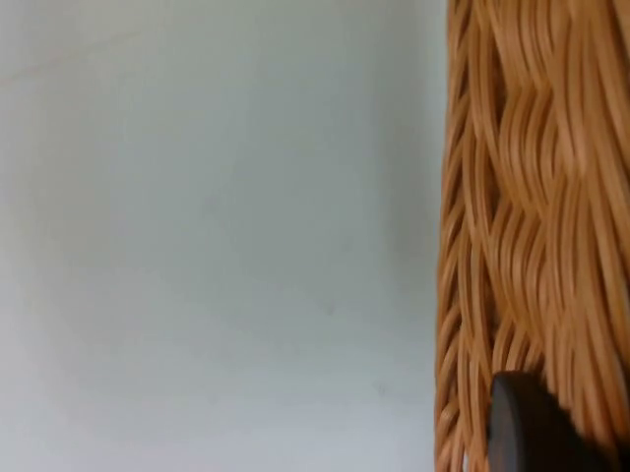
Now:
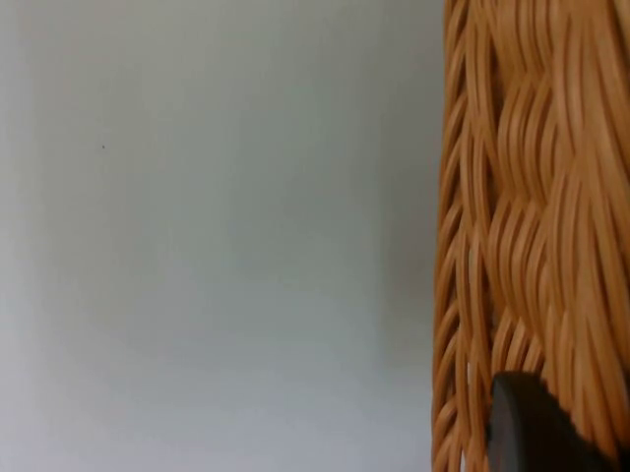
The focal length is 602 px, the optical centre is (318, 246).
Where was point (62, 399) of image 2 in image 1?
out of view
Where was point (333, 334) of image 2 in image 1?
out of view
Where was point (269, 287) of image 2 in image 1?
out of view
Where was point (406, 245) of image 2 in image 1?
out of view
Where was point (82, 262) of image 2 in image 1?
out of view
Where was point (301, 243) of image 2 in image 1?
out of view
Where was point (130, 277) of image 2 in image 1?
out of view
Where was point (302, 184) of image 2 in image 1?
out of view
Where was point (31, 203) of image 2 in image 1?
out of view
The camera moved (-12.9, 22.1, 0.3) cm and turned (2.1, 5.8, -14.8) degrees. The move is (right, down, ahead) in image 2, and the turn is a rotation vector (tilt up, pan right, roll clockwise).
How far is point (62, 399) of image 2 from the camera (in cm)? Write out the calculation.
Match in image 1: out of view, so can't triangulate
Depth ≈ 26.3 cm
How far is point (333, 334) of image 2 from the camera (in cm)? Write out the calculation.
Match in image 1: out of view, so can't triangulate
Depth ≈ 31.9 cm
